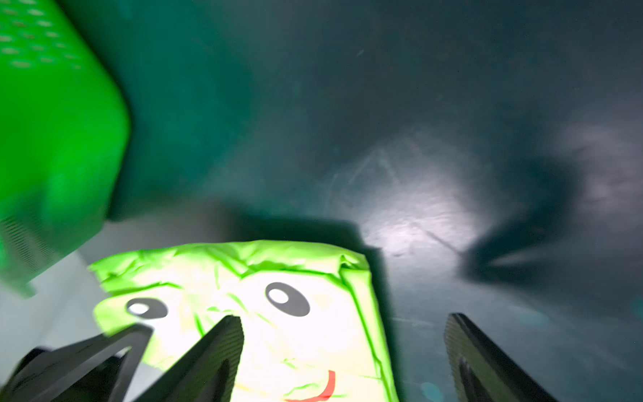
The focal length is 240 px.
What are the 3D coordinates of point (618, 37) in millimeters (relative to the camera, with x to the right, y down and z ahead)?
(75, -38, 56)

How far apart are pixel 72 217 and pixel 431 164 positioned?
0.28m

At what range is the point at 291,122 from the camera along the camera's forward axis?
0.393 feet

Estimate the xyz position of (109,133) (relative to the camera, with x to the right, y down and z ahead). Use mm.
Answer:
(-157, -47, 187)

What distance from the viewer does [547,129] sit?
2.77 inches

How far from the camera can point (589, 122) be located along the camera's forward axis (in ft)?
0.21

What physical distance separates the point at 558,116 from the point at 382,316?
0.12 metres

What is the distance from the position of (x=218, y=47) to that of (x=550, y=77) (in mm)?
138

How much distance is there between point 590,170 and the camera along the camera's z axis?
0.07 m

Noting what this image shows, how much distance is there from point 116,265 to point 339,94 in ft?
0.67

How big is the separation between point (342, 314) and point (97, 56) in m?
0.25

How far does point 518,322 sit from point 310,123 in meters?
0.12

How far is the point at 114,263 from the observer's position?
0.627 ft

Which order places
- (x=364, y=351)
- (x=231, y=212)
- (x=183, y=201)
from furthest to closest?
1. (x=183, y=201)
2. (x=231, y=212)
3. (x=364, y=351)

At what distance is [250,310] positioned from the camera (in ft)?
0.53

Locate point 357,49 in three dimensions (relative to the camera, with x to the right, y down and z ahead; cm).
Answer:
(1.4, -5.4, 9.0)

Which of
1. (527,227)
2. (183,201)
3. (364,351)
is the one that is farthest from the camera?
(183,201)

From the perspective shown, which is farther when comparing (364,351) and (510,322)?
(364,351)

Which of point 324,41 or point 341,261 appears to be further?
point 341,261

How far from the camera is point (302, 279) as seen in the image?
133 mm

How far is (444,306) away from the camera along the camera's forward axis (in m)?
0.12

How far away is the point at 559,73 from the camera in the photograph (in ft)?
0.21

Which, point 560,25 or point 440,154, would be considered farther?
point 440,154
